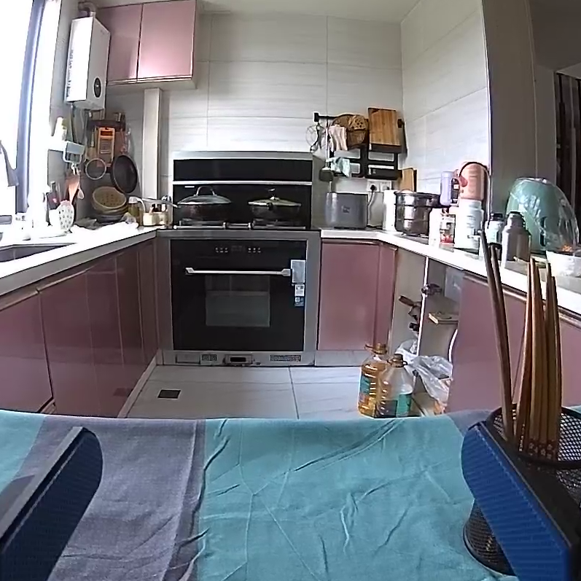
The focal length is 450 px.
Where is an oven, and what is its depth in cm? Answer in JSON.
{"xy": [238, 289], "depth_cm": 237.4}
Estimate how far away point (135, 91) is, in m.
2.52
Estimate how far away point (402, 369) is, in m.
1.79
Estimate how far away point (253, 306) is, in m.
2.40
